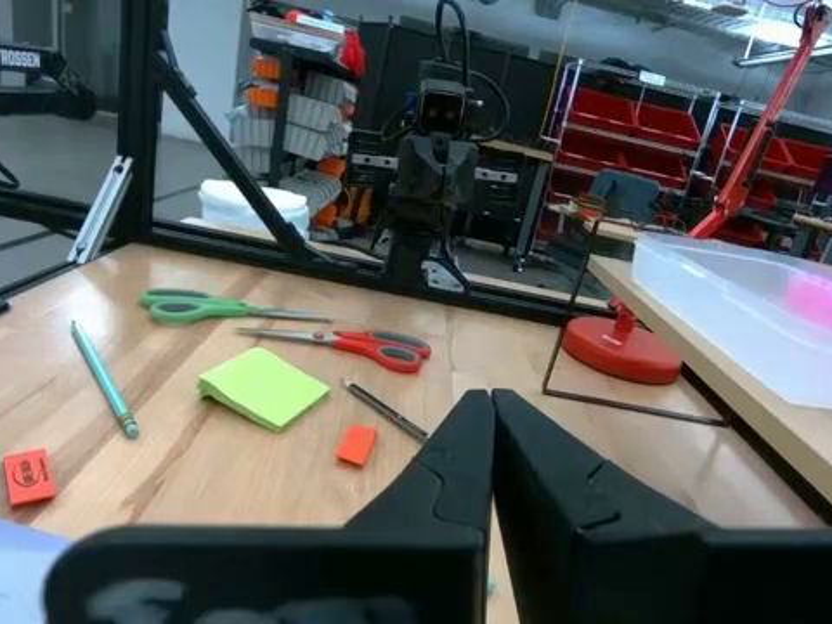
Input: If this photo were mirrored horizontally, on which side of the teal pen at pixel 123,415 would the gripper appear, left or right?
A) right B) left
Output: B
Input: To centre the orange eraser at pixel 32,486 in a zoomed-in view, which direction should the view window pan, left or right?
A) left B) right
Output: A
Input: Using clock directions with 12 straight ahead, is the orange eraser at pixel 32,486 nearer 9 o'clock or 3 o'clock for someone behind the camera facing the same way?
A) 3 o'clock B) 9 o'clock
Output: B
